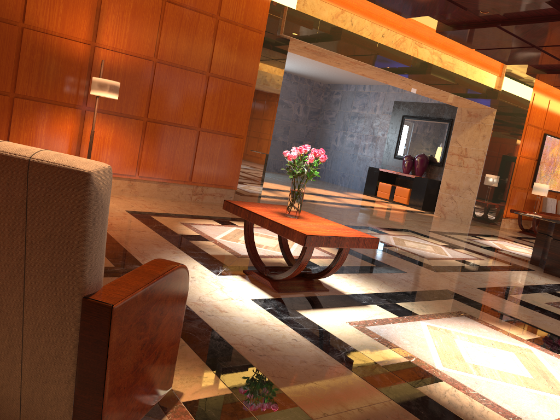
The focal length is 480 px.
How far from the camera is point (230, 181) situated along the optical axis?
24.6 feet

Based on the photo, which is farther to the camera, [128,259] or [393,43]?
[393,43]

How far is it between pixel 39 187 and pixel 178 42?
566 centimetres

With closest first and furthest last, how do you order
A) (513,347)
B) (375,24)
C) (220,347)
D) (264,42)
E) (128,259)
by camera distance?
(220,347) → (513,347) → (128,259) → (264,42) → (375,24)

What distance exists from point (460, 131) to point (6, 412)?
38.5 feet

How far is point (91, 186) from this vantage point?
134 cm

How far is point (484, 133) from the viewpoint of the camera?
1131 centimetres

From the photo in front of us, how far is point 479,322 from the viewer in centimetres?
385

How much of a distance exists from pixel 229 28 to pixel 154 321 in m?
6.03

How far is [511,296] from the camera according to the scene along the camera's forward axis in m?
4.97

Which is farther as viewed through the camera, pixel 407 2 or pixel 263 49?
pixel 263 49

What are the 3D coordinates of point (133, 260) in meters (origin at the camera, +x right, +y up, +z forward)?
(-1.14, -0.54, 3.78)

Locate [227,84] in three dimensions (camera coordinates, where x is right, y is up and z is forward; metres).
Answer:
(-0.77, 1.57, 7.16)

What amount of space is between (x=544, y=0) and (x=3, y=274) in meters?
6.22

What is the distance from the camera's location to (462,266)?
6.08 m

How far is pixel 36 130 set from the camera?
19.1 ft

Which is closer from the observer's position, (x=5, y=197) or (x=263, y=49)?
(x=5, y=197)

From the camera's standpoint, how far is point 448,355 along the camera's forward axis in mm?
3036

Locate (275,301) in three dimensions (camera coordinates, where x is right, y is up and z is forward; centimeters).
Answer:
(-3, -79, 343)

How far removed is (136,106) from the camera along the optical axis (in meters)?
6.45

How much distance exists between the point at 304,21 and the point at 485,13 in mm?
2639

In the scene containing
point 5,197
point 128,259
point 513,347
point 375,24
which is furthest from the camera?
point 375,24

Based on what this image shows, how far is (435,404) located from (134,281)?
1.64 metres
